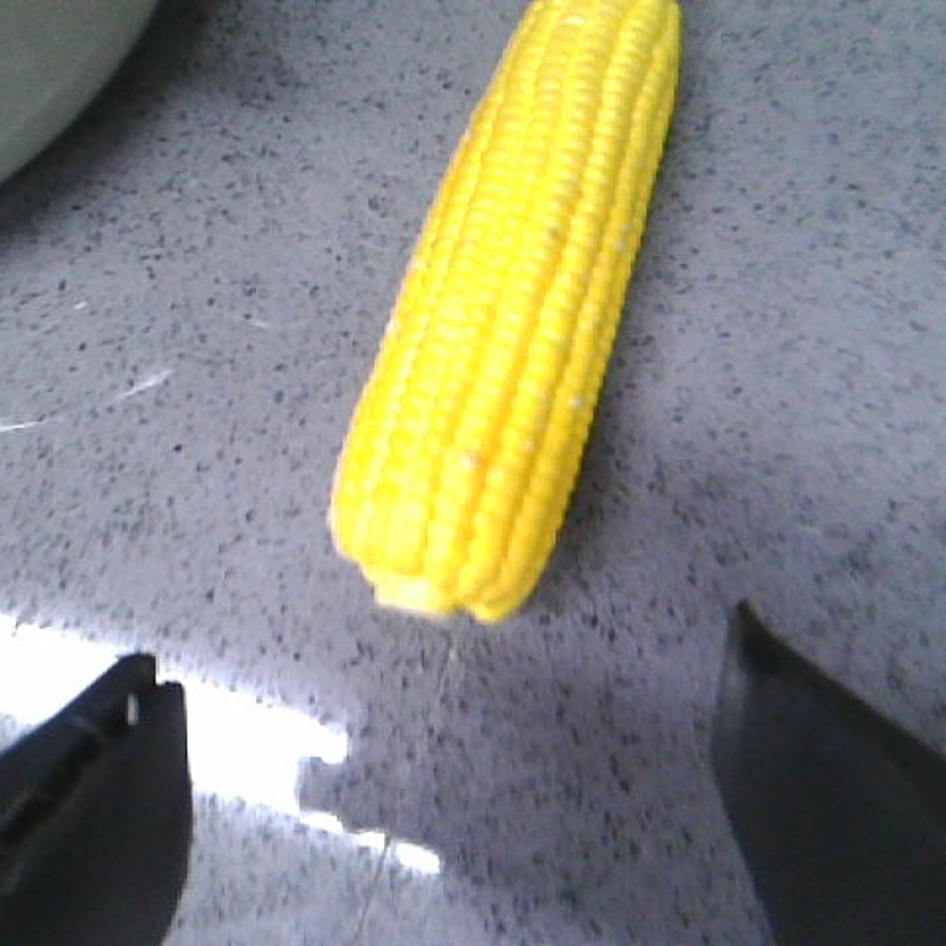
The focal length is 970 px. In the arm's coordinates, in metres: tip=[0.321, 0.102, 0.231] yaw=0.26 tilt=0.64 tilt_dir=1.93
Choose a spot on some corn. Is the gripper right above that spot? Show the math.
Corn: pixel (513, 318)
Where the gripper would land: (488, 723)
Gap right in the image ~ 0.010 m
Gap up in the image ~ 0.079 m
Image right, in the arm's axes = (cos(yaw), sin(yaw)) = (cos(0.26), sin(0.26)) = (0.966, 0.257)
Image up, in the arm's axes = (-sin(yaw), cos(yaw)) = (-0.257, 0.966)
Move = gap right * image right + gap up * image up = 0.010 * (0.966, 0.257) + 0.079 * (-0.257, 0.966) = (-0.011, 0.079) m
Target = tip + move = (0.321, 0.102) + (-0.011, 0.079) = (0.310, 0.181) m
Distance to move = sqrt((-0.011)**2 + 0.079**2) = 0.080 m
Lined up (within 0.02 m)? 0.080 >= 0.02, so no
